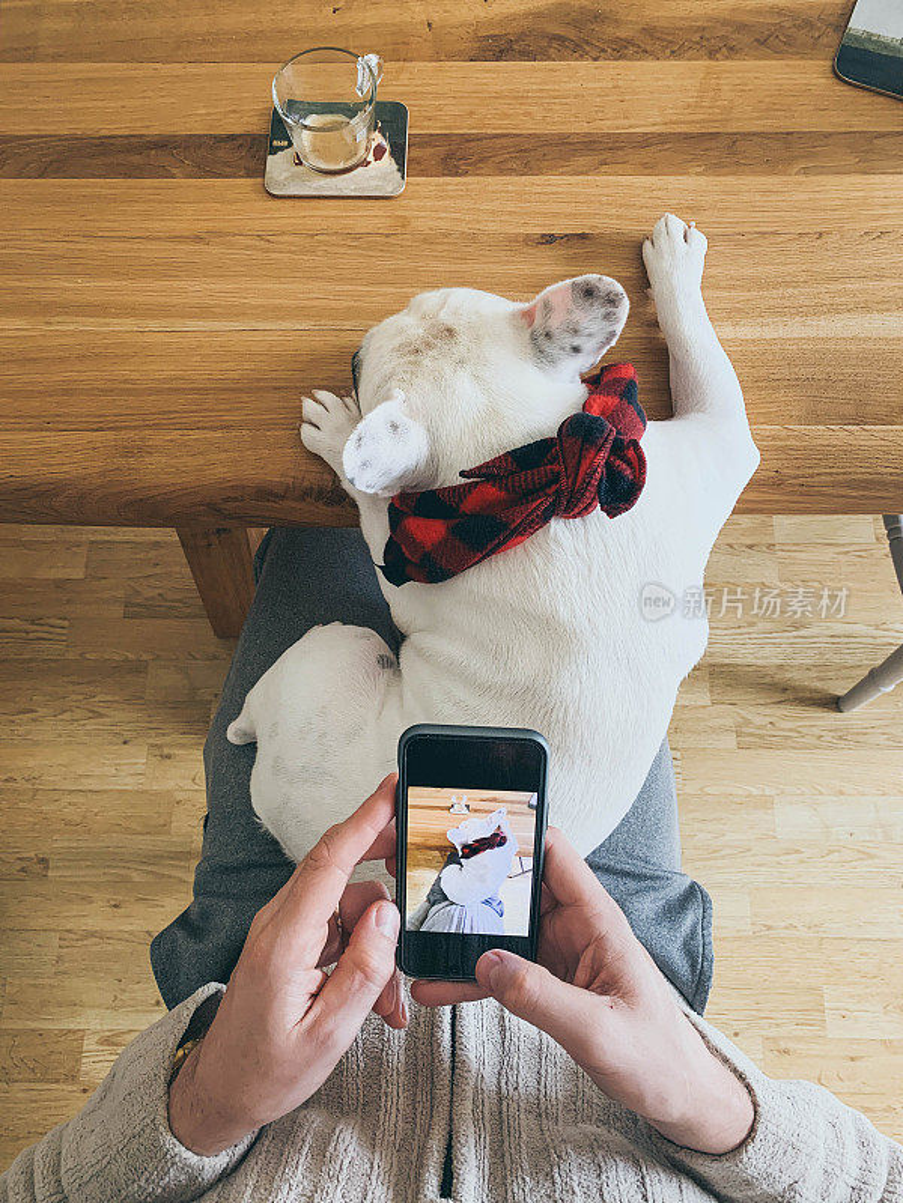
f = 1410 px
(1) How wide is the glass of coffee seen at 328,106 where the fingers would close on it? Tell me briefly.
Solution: Probably around 8.1 cm.
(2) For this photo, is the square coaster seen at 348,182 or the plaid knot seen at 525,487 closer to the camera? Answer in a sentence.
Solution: It looks like the plaid knot is nearer.
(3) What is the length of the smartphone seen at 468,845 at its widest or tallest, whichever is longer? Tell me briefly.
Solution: Somewhere around 13.2 cm.
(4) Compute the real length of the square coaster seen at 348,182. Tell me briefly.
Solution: Probably 9.2 cm.
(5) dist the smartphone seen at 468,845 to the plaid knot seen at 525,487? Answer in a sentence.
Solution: I'd say 19.5 cm.
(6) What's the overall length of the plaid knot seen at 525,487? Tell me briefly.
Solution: Somewhere around 16.6 cm.
